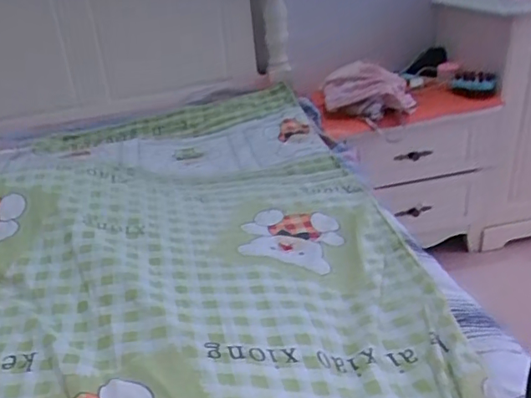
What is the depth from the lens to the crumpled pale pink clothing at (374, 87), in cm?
156.6
